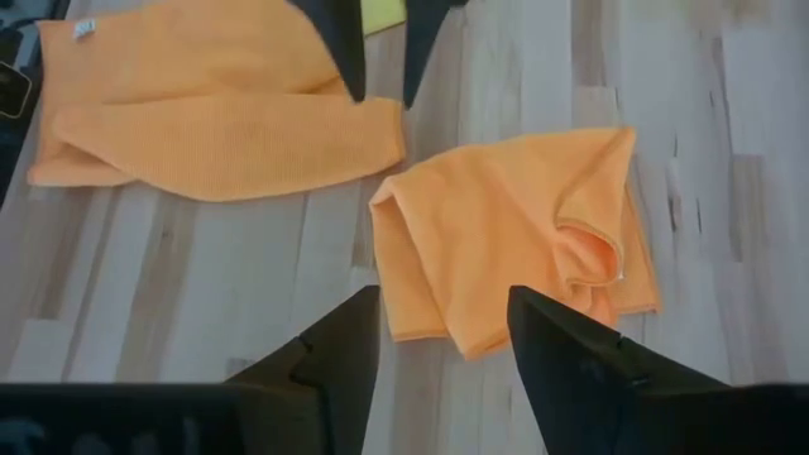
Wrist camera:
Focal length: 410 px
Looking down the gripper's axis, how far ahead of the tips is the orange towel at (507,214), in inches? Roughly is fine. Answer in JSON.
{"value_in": 8}
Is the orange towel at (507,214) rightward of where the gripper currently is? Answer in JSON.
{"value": true}
